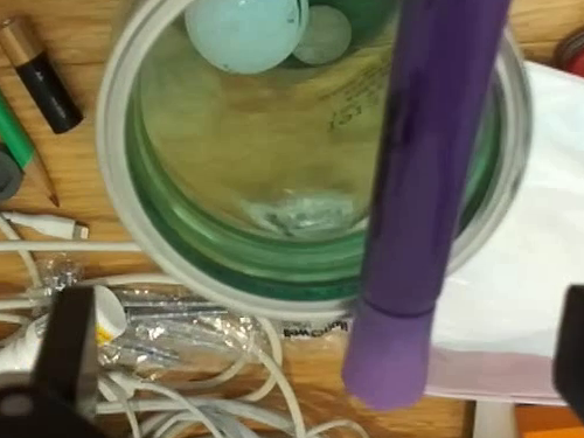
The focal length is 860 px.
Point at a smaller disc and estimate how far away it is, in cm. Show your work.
Position in the image: (325, 36)
Endpoints: (315, 66), (336, 9)
Size in the image = sqrt((336 - 315)**2 + (66 - 9)**2) = 61 px
True size ~ 2.2 cm
Distance from the camera = focal length * true size / size in the image = 860 * 2.2 / 61 = 31.0 cm
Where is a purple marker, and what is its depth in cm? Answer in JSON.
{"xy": [439, 57], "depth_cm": 13.9}
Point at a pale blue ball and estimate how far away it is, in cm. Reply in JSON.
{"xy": [245, 18], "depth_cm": 28.4}
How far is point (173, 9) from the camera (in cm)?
15.9
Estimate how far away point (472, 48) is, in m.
0.137
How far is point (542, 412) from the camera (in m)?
0.370
